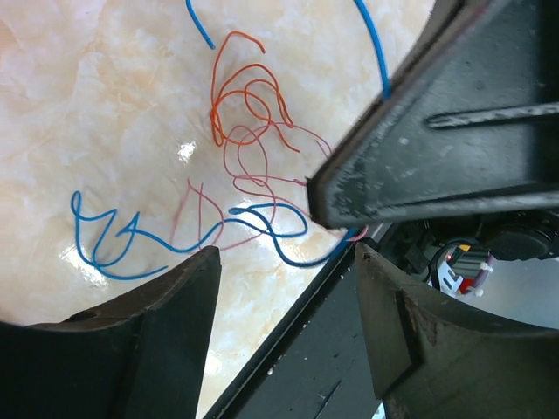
From where this photo was taken, how far away is the black rail @ [297, 367]?
287 mm
From where this photo was taken, how far away is the spot at [12, 113]?
210 mm
From where this photo was taken, how far away is the spot at [133, 195]?
239 mm
From where this photo was taken, how far away is the spot at [507, 372]?
49 mm
From where this photo was taken, how far away is the spot at [165, 149]?
250 mm
From where this photo was taken, how far away is the spot at [64, 149]?
221 mm
